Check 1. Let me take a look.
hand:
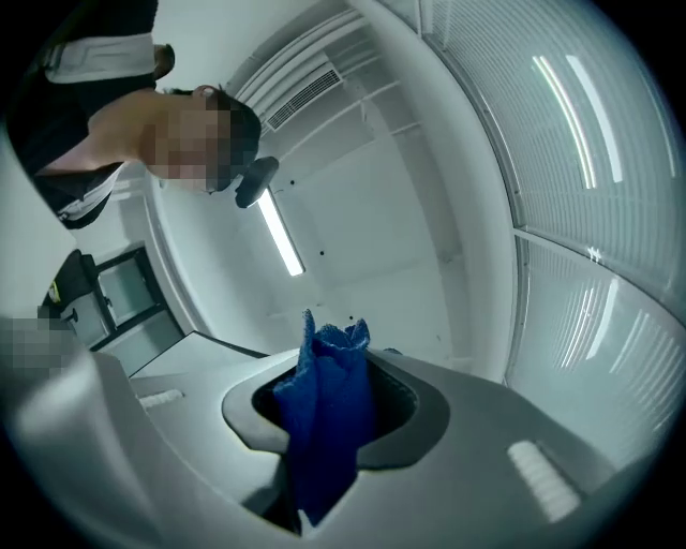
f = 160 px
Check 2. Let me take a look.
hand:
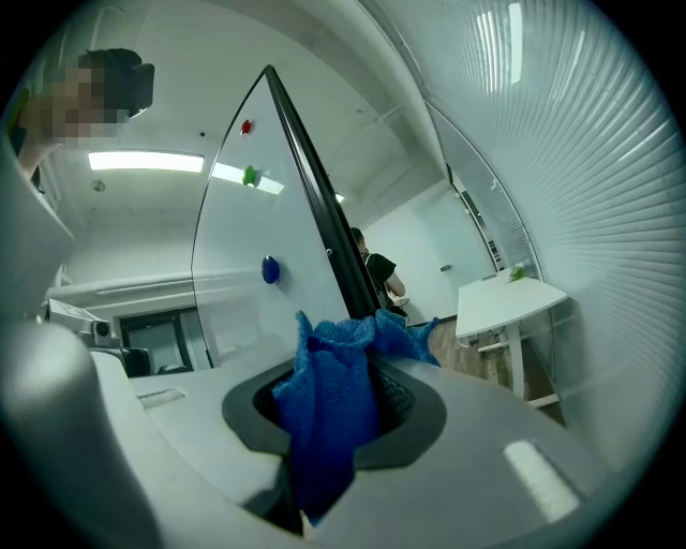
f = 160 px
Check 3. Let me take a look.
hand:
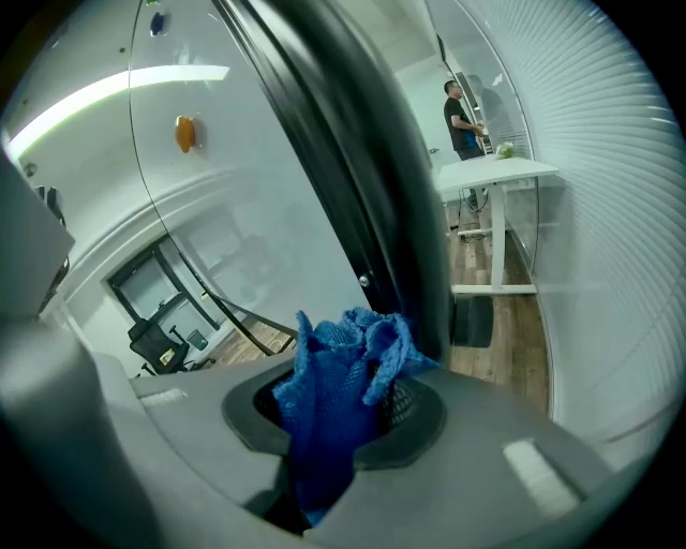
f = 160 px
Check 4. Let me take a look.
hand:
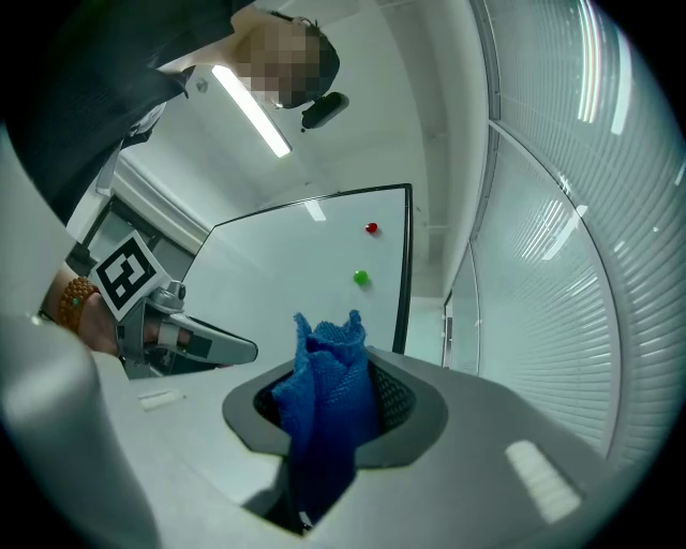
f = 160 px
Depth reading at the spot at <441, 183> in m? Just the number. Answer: 1.8
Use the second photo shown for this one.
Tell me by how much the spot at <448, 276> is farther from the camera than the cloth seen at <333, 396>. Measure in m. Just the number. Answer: 2.4
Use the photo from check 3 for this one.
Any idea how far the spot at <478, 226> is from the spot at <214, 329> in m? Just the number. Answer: 4.3
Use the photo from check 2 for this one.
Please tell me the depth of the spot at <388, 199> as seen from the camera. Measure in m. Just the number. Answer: 3.0
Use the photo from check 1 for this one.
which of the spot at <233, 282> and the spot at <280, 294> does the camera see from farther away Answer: spot at <280, 294>
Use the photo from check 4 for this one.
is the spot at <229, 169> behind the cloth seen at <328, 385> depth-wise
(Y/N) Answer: Y.
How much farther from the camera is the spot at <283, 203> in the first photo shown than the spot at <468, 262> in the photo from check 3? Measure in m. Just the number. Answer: 0.8
